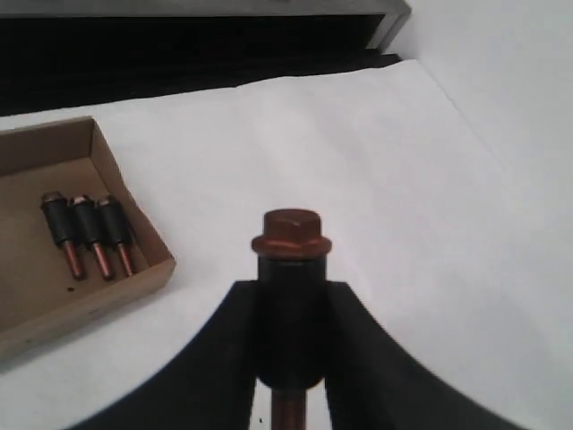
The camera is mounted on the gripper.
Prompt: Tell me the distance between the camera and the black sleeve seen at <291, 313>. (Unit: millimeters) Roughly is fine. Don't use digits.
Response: one hundred one millimetres

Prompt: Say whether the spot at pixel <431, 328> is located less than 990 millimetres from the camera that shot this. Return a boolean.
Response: true

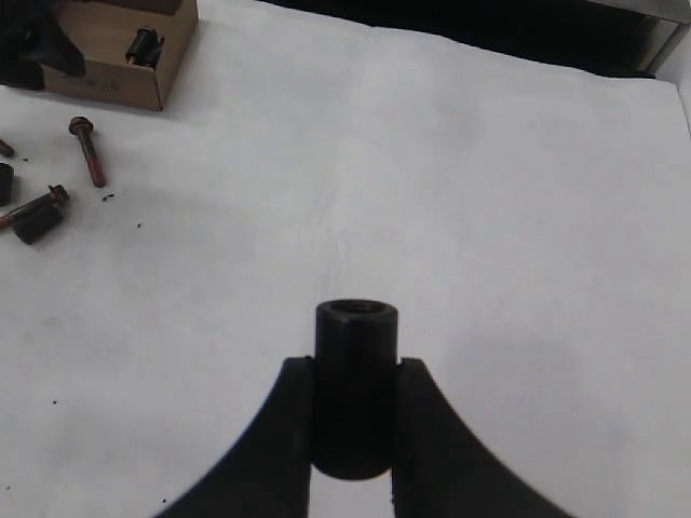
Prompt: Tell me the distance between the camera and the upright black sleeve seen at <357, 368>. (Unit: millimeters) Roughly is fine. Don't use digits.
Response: one hundred three millimetres

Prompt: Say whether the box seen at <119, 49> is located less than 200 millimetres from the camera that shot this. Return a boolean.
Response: false

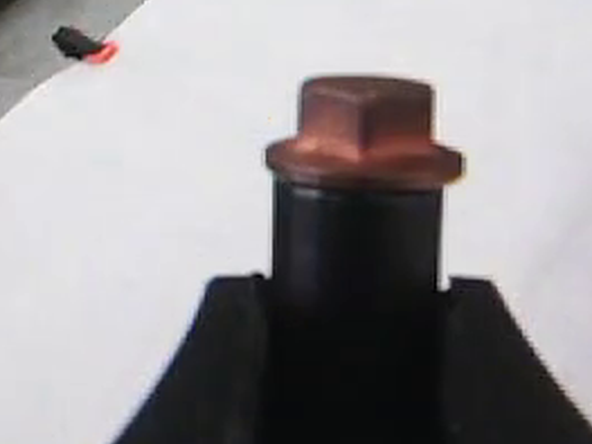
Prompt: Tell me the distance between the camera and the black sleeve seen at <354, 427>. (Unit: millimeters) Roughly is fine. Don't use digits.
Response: one hundred six millimetres

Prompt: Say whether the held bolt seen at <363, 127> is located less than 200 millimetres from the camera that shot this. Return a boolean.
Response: true

